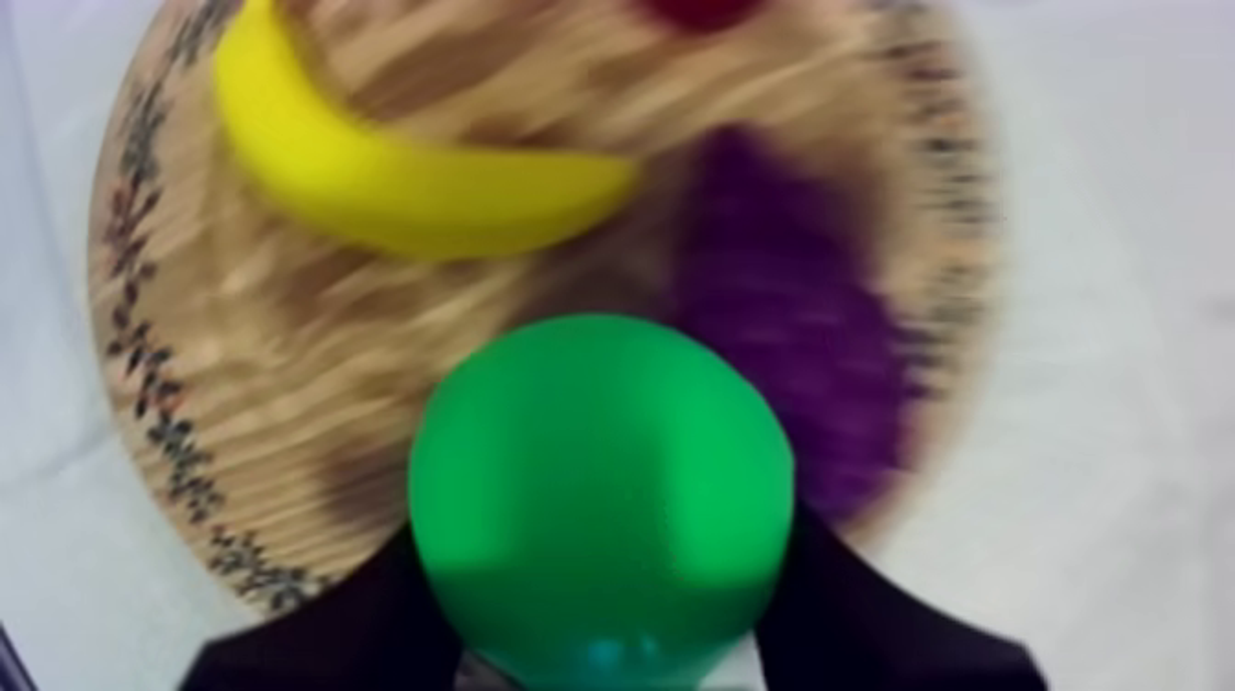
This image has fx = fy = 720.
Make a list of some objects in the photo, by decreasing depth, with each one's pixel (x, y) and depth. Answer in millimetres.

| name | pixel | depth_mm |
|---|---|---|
| round patterned plate | [269, 381] | 197 |
| purple grape bunch | [769, 280] | 169 |
| yellow banana | [337, 171] | 168 |

